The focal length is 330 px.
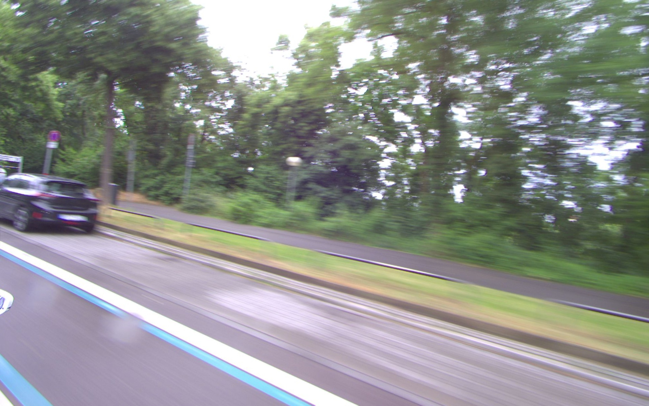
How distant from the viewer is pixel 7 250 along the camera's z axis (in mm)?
6288

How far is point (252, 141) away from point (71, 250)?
16.3m

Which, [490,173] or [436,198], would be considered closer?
[436,198]

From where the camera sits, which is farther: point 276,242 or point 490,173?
point 490,173

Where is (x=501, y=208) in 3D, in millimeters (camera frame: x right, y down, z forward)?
(9628, -161, 18306)

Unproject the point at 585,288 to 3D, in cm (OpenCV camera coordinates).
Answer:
(666, 188, 857)

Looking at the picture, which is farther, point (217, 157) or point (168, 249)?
point (217, 157)

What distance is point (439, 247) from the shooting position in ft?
36.7

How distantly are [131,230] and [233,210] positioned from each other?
572cm

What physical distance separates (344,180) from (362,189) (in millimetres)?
1265

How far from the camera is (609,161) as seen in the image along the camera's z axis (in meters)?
21.8

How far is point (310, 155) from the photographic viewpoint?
21154 millimetres

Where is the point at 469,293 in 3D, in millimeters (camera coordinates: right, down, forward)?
(2673, 1466, 6216)

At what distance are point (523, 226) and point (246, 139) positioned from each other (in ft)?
58.6

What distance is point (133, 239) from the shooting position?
30.2 feet

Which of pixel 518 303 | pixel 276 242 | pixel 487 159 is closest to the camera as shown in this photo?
pixel 518 303

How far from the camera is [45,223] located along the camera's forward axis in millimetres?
8339

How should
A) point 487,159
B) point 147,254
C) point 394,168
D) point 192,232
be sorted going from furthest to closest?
point 394,168
point 487,159
point 192,232
point 147,254

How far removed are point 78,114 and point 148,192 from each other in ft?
36.5

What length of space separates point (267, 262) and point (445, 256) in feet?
20.6

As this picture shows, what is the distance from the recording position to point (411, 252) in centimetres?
1132

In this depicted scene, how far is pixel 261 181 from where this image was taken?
21.6 metres

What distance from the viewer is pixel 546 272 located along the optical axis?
9311 millimetres
